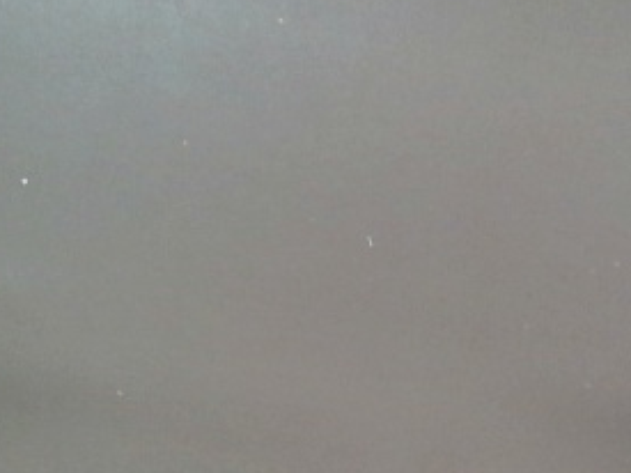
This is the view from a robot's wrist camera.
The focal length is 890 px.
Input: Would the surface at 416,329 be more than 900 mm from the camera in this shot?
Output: No
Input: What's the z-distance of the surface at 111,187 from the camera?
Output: Roughly 593 mm
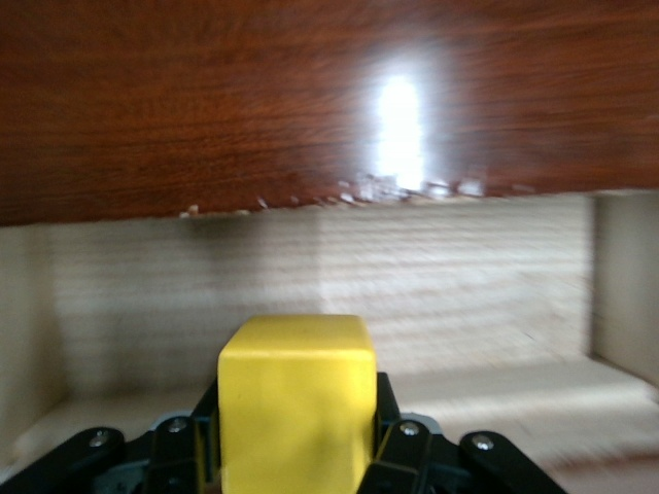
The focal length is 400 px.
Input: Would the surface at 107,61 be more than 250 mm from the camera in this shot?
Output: No
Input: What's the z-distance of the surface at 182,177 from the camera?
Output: Roughly 123 mm
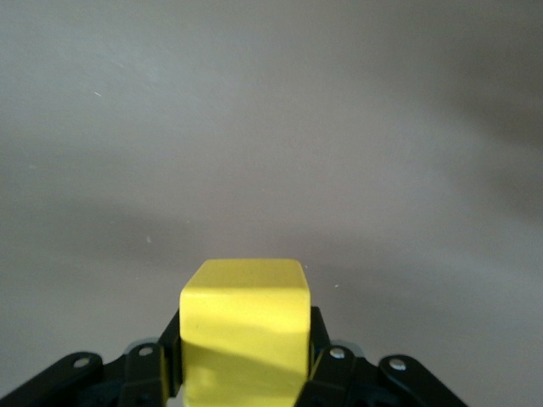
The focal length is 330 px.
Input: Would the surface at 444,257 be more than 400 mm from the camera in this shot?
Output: No
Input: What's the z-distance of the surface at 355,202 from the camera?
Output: Roughly 313 mm
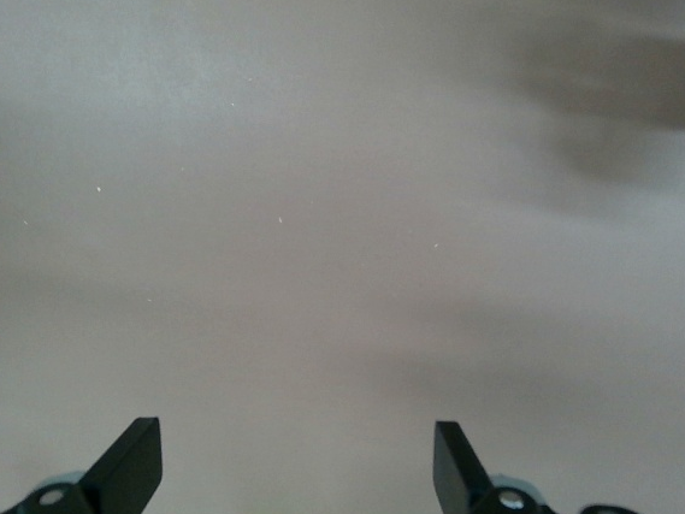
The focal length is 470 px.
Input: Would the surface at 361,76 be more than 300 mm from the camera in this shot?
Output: Yes
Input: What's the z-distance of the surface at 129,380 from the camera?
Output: Roughly 601 mm
